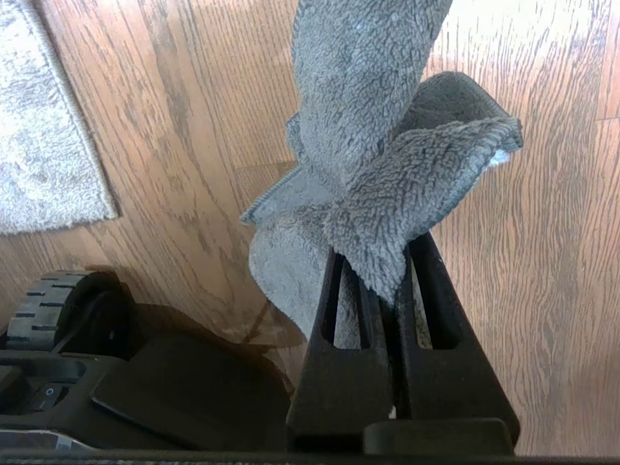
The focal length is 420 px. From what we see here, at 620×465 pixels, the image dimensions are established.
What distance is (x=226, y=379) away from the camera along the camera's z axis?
491mm

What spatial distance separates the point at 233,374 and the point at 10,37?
16.24 inches

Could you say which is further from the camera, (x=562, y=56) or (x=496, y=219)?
(x=496, y=219)

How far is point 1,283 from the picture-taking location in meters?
0.565

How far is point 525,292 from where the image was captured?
500 millimetres

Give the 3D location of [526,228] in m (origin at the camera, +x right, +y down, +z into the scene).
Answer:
(0.251, -0.005, 0.463)

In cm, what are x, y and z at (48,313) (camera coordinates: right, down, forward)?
(-26.4, 8.2, 43.7)

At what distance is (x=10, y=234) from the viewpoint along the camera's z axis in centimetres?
53.0

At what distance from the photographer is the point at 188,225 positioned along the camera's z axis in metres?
0.498

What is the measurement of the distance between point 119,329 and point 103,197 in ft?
0.535

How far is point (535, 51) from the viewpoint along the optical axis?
1.251 feet

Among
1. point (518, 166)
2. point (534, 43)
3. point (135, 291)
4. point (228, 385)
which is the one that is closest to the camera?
point (534, 43)

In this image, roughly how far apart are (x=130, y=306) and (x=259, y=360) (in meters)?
0.182

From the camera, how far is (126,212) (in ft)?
1.637

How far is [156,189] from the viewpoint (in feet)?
1.580

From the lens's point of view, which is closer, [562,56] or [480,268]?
[562,56]

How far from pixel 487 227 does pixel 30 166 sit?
0.509 m

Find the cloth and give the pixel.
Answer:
[376, 162]
